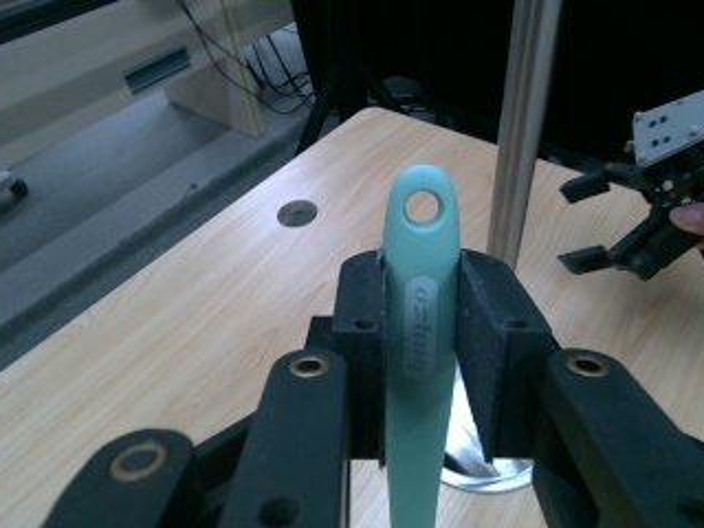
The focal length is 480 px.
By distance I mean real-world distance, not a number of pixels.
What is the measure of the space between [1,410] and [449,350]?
0.48 metres

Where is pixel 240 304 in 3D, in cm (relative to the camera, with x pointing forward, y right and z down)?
(49.4, -11.3, 4.2)

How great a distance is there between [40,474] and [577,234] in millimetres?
548

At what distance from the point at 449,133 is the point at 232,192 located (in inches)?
42.40

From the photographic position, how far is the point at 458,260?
0.367 ft

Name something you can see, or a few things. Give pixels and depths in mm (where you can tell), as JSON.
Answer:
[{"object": "handle", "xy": [419, 273], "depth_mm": 107}, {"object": "metal pole", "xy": [520, 122]}]

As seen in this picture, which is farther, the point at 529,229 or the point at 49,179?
the point at 49,179

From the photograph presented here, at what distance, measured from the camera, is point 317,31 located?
5.031 ft

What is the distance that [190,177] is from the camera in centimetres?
166.8

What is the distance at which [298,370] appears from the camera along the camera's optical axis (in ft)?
0.23

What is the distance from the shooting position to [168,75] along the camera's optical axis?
1478 mm

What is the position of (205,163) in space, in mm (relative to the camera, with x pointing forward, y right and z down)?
(1714, -517, -355)

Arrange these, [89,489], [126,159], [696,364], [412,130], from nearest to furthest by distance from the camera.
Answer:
[89,489] → [696,364] → [412,130] → [126,159]

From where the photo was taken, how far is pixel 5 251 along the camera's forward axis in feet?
4.91

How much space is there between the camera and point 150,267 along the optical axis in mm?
543

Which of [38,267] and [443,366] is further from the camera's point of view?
[38,267]

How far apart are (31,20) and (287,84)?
4.062 ft

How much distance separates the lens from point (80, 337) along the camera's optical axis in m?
0.48
